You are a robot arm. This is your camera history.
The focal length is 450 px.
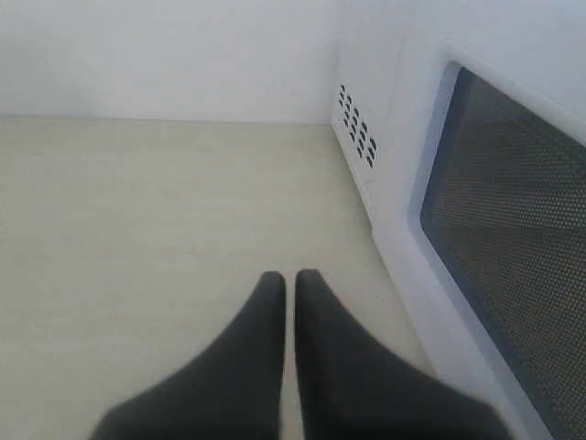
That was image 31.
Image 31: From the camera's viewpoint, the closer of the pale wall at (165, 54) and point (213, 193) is point (213, 193).
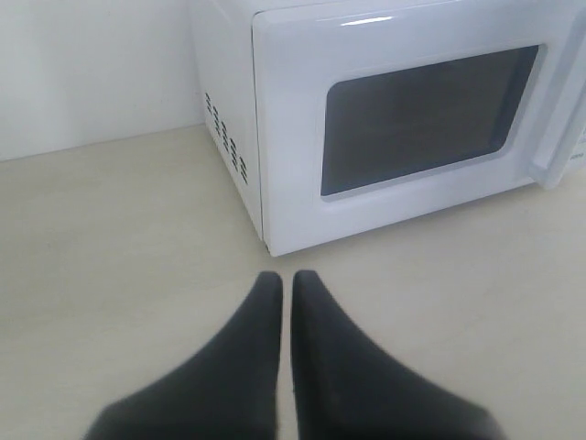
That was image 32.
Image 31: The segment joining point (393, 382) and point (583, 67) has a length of 7 in.
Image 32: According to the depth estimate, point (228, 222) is 20 in from the camera.
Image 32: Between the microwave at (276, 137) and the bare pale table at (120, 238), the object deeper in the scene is the bare pale table.
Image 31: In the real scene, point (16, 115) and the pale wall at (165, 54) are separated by 8 in, point to point.
